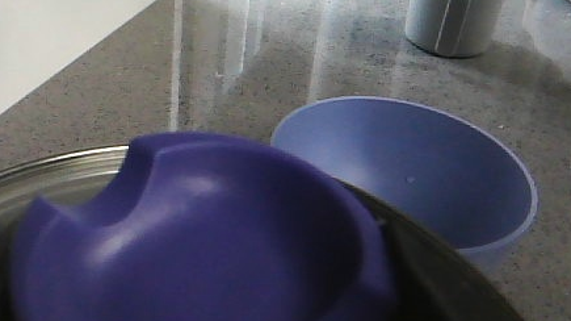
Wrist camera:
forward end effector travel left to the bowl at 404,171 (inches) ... 11.7
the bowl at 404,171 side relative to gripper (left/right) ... right
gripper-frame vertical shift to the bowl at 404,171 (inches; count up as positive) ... -5.7
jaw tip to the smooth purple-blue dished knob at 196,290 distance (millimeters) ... 14
